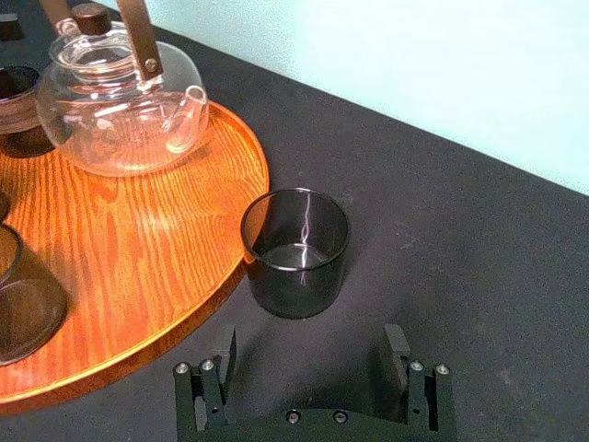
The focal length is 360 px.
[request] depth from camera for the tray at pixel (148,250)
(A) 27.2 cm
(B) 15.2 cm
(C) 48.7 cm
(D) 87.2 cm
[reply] (A) 27.2 cm
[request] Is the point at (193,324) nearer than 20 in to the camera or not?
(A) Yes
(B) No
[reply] (A) Yes
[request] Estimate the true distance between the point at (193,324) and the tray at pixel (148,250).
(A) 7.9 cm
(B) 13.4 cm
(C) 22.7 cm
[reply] (A) 7.9 cm
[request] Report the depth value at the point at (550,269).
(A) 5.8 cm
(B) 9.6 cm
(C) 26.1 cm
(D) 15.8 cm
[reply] (C) 26.1 cm
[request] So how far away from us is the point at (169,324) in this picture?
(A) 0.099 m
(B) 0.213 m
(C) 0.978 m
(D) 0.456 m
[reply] (B) 0.213 m
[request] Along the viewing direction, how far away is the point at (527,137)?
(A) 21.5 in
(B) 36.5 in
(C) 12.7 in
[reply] (C) 12.7 in
